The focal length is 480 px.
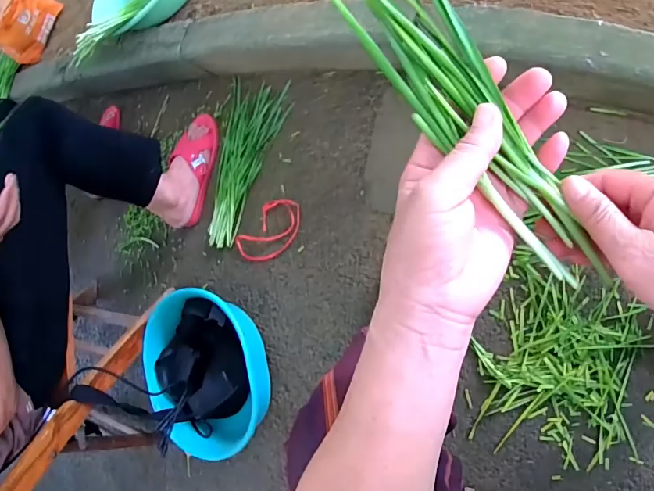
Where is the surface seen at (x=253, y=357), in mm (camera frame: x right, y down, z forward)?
(-136, 190, 830)

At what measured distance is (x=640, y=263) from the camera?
212mm

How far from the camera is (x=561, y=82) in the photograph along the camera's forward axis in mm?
645

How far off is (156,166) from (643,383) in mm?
941

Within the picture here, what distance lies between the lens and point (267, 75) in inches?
38.35

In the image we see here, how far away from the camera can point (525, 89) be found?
261 mm

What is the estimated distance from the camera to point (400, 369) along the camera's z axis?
26.0 centimetres

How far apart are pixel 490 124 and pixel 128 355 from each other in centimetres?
88.9

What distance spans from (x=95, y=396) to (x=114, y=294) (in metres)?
0.380

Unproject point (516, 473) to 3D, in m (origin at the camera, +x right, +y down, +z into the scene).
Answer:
(0.305, 0.386, 0.700)

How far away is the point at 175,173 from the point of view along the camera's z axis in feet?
3.144

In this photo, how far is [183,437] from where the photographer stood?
3.043 feet

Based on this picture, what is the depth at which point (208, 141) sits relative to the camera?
1.021m

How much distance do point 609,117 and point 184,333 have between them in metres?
0.881

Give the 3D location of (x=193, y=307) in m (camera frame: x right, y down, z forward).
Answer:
(-0.264, 0.110, 0.907)

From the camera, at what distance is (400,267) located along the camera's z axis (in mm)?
256

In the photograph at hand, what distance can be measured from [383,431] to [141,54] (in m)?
1.032

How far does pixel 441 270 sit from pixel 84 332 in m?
1.277
